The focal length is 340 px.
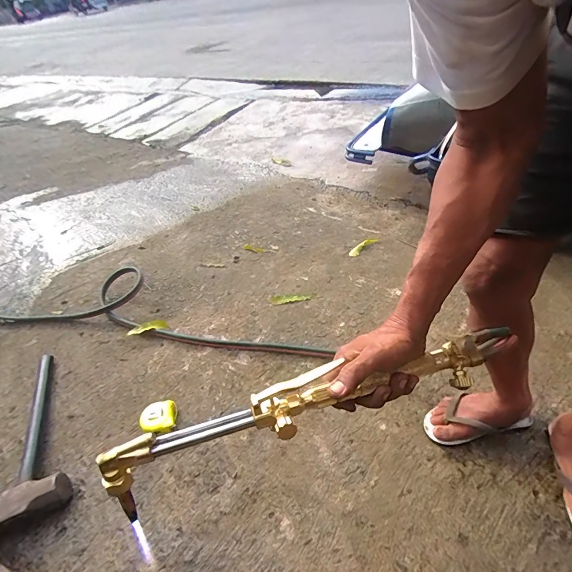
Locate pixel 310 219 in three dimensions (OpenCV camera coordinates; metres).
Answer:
(0.116, -0.310, 1.588)

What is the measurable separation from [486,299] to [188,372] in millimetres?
721

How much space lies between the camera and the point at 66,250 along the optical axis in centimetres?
134.8

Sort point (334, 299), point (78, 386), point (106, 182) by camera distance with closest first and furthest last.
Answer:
point (78, 386) → point (334, 299) → point (106, 182)

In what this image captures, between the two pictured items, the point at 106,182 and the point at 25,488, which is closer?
the point at 25,488

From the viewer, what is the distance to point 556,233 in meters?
0.45

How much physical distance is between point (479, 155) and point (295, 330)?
29.01 inches

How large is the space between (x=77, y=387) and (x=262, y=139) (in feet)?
6.44

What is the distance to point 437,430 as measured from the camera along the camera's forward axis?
2.419ft

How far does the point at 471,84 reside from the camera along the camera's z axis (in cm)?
28.4

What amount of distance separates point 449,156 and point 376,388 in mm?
279

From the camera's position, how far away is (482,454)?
71.7 centimetres

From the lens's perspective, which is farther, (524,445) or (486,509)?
(524,445)

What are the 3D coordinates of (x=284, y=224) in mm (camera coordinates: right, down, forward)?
(-7, -283, 1567)

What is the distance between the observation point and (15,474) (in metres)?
0.73

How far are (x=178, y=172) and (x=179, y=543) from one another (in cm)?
191.4

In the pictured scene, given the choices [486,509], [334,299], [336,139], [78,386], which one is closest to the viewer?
[486,509]

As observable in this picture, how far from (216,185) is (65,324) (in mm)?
1090

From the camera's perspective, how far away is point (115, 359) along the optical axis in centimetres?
94.7

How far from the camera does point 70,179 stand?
1.92m

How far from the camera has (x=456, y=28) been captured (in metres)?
0.25

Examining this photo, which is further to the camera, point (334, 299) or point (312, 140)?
point (312, 140)

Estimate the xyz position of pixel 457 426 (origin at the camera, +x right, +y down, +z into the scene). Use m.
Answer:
(0.366, 0.299, 0.724)
